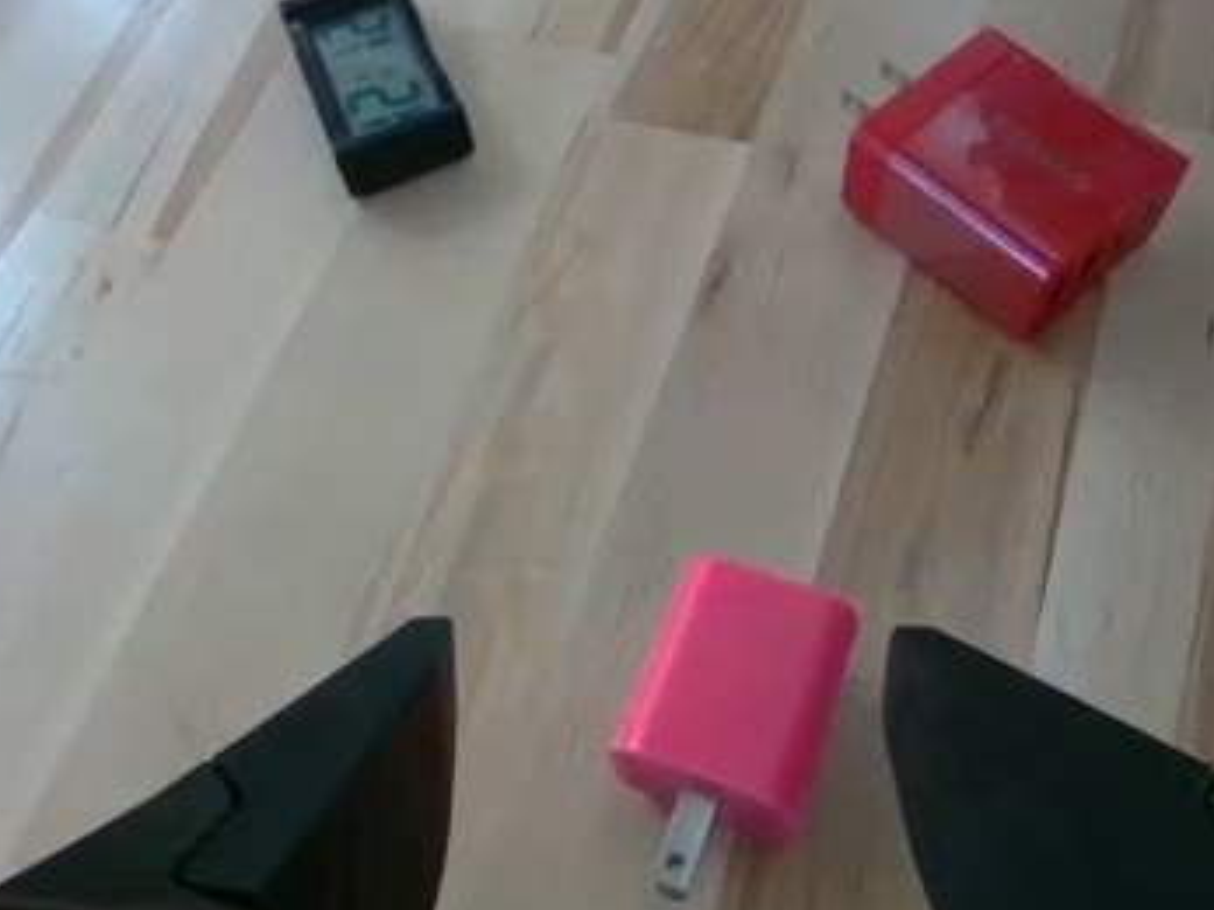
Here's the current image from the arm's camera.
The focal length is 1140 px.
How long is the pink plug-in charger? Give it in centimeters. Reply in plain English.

The estimate for the length of the pink plug-in charger is 5.7 cm.

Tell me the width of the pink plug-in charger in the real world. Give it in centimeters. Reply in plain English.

For the pink plug-in charger, the width is 3.3 cm.

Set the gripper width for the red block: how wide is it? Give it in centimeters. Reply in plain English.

The width of the red block is 6.1 cm.

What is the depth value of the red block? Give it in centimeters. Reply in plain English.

The estimated depth of the red block from the camera is 23.9 cm.

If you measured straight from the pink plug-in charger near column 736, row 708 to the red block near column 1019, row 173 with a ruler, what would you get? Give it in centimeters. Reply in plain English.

The vector from the pink plug-in charger to the red block has a length of 13.4 cm.

